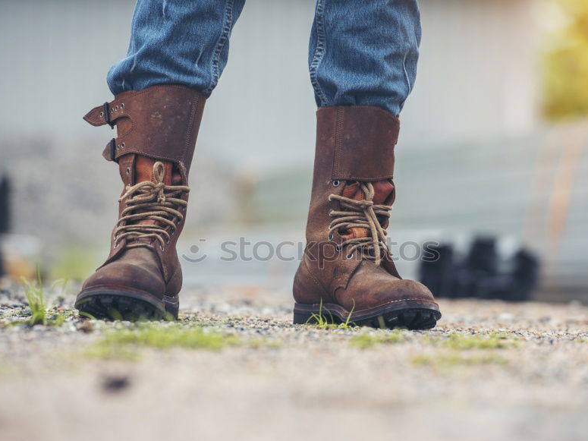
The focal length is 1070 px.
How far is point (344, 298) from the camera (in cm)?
154.9
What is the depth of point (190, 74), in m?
1.525
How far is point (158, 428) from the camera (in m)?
1.040
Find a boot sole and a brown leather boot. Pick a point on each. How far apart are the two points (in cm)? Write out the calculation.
Boot sole: pixel (375, 316), depth ≈ 149.5 cm
Brown leather boot: pixel (146, 203), depth ≈ 152.9 cm
Gap in the image plane ≈ 36.0 cm
Depth gap = 152.9 - 149.5 = 3.4 cm
Distance = sqrt(gap in the image plane^2 + depth gap^2) = sqrt(36.0^2 + 3.4^2) = 36.2 cm
